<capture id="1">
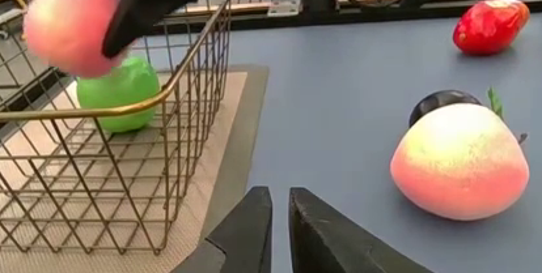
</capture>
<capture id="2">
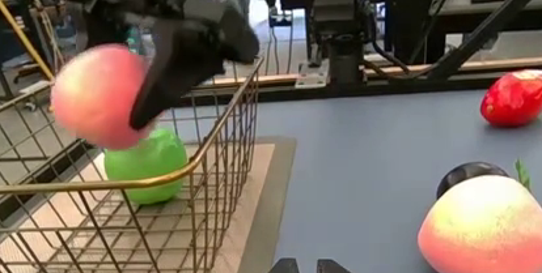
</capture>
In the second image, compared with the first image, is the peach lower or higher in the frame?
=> lower
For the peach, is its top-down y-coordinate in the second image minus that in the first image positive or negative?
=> positive
